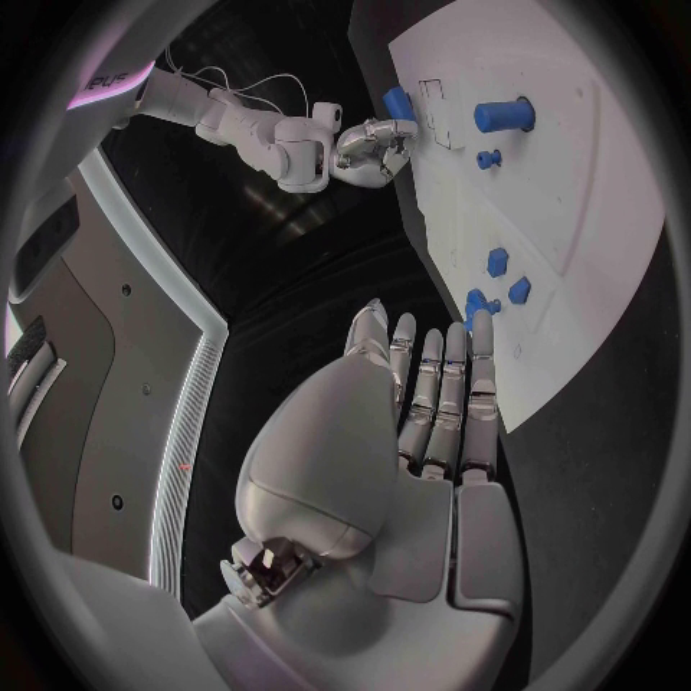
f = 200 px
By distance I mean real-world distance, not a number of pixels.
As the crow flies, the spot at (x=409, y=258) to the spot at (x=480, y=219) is 73.8 cm.
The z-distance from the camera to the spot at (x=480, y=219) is 16.8 cm.
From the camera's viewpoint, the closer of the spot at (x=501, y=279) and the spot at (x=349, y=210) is the spot at (x=501, y=279).
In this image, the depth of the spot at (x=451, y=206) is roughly 22.3 cm.
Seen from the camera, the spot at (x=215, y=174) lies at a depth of 66.0 cm.
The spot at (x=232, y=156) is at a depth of 61.6 cm.
